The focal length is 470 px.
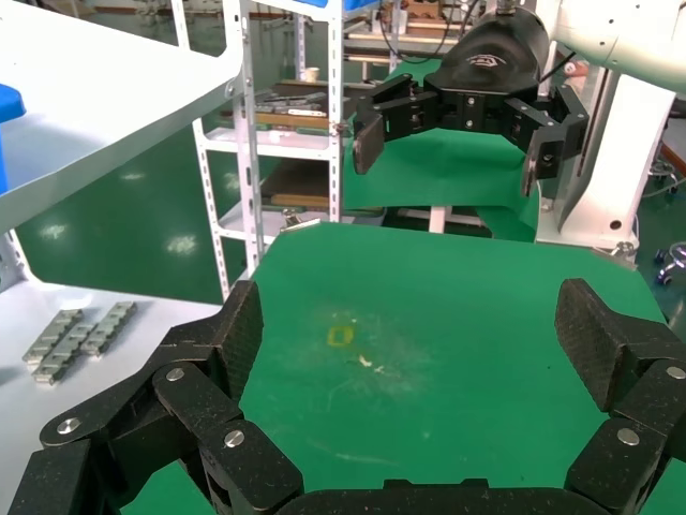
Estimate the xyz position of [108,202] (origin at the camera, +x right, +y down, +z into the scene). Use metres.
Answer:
(-1.328, -0.314, 2.747)

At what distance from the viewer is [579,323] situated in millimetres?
136

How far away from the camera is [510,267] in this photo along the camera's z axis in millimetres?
716

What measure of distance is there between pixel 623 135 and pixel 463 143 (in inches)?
32.71

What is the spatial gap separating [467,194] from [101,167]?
1249 millimetres

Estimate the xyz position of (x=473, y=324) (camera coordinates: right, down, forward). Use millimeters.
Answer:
(172, 88, 603)

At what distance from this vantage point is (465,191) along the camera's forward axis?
1.465m

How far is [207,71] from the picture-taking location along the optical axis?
0.610 metres

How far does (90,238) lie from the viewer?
2431mm

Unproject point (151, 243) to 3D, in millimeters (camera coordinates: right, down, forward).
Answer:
(-954, -72, 2405)

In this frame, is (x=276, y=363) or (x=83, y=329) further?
(x=83, y=329)

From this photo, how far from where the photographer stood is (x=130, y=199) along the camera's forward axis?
2786 mm

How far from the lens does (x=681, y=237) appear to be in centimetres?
259.8

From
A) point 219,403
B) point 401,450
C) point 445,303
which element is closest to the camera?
point 219,403

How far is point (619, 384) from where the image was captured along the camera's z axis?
0.117m

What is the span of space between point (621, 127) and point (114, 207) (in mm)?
2557

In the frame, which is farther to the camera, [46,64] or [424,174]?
[424,174]

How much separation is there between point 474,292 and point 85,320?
0.600m

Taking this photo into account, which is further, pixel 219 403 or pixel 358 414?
pixel 358 414

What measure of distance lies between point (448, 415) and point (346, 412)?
4.22 inches

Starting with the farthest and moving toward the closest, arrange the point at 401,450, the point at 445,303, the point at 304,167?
the point at 304,167
the point at 445,303
the point at 401,450

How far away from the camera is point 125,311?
0.766 meters

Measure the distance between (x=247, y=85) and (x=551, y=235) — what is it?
173.9 centimetres
